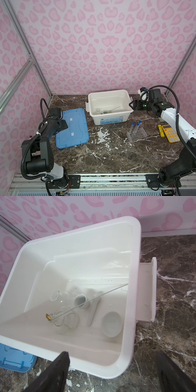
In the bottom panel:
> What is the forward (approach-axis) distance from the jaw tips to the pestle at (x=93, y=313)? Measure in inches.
8.8 in
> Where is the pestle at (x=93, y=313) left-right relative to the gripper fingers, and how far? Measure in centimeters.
5.3 cm left
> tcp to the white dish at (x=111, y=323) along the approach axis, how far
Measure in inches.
6.8 in
